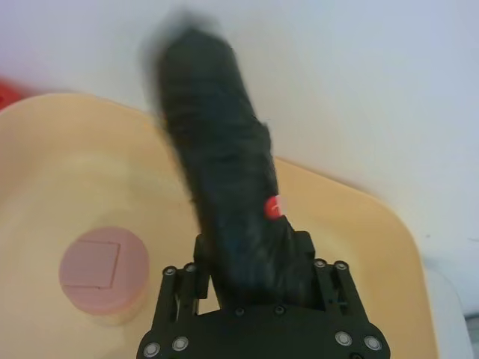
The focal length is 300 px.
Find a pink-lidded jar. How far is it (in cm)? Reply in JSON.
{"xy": [103, 274], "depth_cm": 16.9}
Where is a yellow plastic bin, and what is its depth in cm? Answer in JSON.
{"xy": [87, 164], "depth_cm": 27.7}
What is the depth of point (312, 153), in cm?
24.3
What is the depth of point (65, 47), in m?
0.216
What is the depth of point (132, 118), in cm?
24.0
